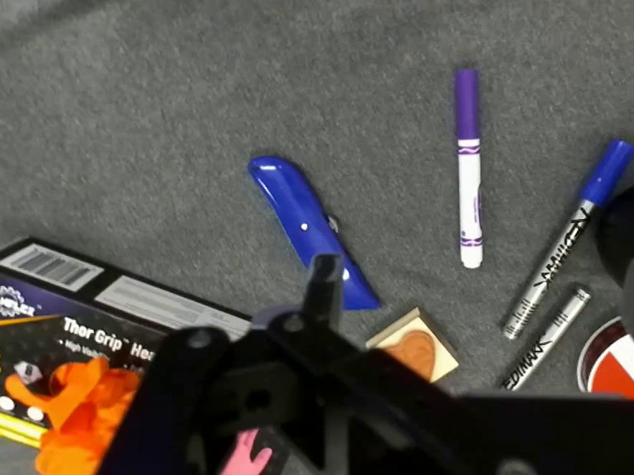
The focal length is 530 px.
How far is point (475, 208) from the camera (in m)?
0.364
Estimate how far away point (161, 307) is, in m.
0.374
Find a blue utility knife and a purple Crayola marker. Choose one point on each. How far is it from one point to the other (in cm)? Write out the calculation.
Blue utility knife: at (283, 183), depth ≈ 36.3 cm
Purple Crayola marker: at (467, 76), depth ≈ 34.2 cm
Difference across the image ≈ 14.2 cm
Depth difference = 36.3 - 34.2 = 2.1 cm
Distance = √(difference across the image² + depth difference²) = √(14.2² + 2.1²) = 14.4 cm
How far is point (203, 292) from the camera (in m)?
0.403
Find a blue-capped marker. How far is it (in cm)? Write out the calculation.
Pixel: (617, 155)
Opposite edges: (510, 339), (625, 142)
Size in pixels = √((625 - 510)² + (339 - 142)²) = 228 px
Physical size ≈ 16.3 cm
Depth = focal length × physical size / size in pixels = 530 × 16.3 / 228 = 37.9 cm
